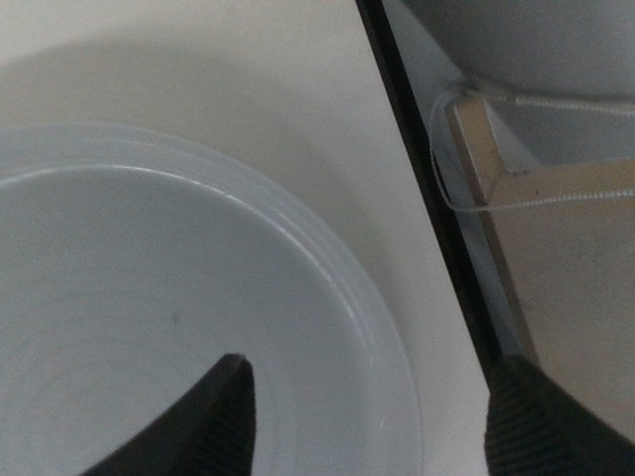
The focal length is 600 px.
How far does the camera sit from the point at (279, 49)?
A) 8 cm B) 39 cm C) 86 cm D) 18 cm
D
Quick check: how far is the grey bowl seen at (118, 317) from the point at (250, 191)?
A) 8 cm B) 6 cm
B
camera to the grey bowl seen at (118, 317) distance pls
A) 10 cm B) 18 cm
B
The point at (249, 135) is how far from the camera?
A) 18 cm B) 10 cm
A
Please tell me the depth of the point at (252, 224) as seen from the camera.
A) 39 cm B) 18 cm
B
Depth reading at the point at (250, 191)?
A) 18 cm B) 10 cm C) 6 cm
A
